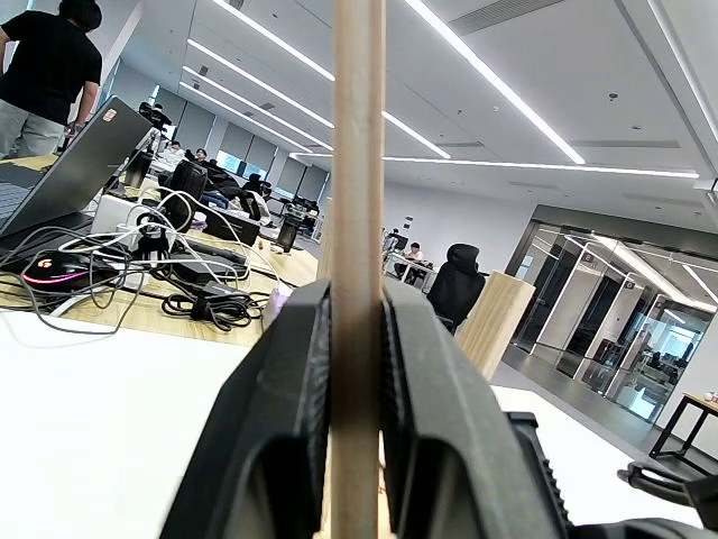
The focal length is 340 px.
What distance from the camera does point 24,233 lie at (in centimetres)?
48.9

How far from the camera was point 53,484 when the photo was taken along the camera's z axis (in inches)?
8.44

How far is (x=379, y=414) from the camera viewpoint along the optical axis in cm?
8.1

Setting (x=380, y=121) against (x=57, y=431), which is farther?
(x=57, y=431)

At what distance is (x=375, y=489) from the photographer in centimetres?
8.6

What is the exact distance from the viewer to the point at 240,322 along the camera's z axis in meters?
0.606

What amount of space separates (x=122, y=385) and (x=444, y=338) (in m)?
0.367

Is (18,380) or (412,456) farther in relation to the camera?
(18,380)

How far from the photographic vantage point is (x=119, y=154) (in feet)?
2.212

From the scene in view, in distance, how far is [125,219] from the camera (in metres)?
0.607

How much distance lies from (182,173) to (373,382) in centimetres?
107.5

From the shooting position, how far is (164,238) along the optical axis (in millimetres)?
599

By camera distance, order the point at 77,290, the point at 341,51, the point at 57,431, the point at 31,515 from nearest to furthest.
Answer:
the point at 341,51 → the point at 31,515 → the point at 57,431 → the point at 77,290

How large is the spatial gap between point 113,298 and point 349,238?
548mm

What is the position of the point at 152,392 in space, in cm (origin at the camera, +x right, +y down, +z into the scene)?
(-20.3, 11.1, 33.6)

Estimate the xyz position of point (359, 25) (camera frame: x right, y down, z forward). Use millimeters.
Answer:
(0, -59, 79)

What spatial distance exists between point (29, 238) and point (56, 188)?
84 millimetres

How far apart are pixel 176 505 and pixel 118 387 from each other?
0.351 meters

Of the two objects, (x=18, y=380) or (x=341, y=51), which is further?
(x=18, y=380)

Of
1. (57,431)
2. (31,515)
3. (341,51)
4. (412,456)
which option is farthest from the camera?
(57,431)

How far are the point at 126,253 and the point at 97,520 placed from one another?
0.439m

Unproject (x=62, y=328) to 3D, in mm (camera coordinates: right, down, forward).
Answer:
(-321, 53, 368)

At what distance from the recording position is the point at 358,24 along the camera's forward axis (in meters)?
0.079
